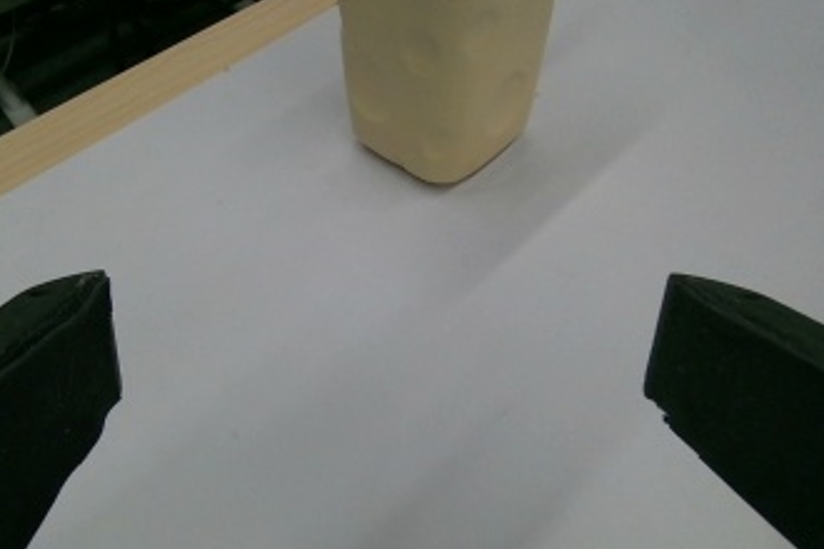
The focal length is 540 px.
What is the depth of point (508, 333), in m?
0.235
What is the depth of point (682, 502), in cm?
18.9
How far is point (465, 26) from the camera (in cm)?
21.5
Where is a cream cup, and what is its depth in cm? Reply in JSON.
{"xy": [448, 76], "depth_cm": 23.2}
